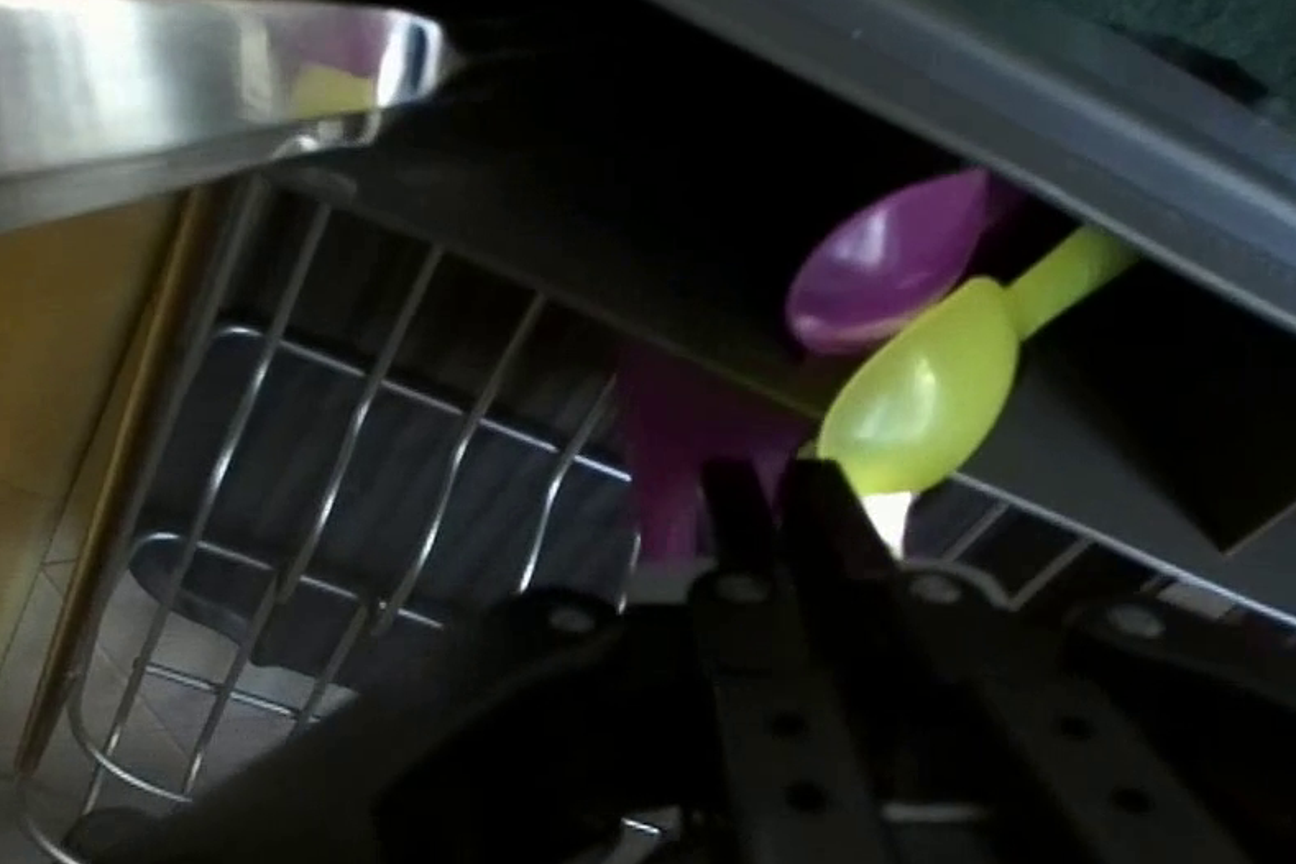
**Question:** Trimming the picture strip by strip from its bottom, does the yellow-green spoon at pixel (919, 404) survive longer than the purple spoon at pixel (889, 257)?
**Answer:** No

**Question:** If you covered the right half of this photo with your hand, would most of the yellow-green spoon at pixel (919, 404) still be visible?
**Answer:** No

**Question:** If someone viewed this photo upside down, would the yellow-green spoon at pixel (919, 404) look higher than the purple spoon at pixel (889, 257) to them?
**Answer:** Yes

